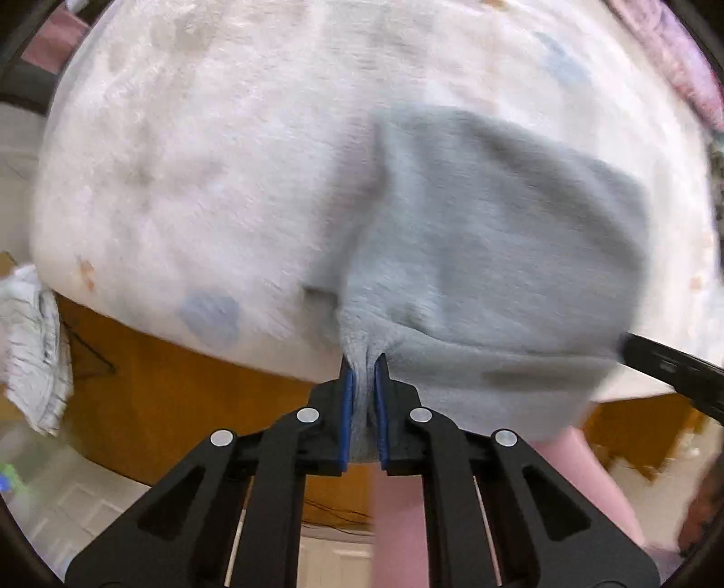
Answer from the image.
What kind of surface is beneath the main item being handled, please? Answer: A pale, patterned fabric covering
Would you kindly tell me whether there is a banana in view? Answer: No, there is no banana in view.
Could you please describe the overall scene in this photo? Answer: A black two-jaw gripper is pinching the edge of a piece of grey fabric. The fabric lies partly over a pale, patterned covering, with brown wood and a light floor visible below. Part of another black gripper or tool appears at the right edge.
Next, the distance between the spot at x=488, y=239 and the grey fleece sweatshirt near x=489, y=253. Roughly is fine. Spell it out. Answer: one centimetre
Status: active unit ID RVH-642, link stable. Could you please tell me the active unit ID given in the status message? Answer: The active unit ID is RVH-642.
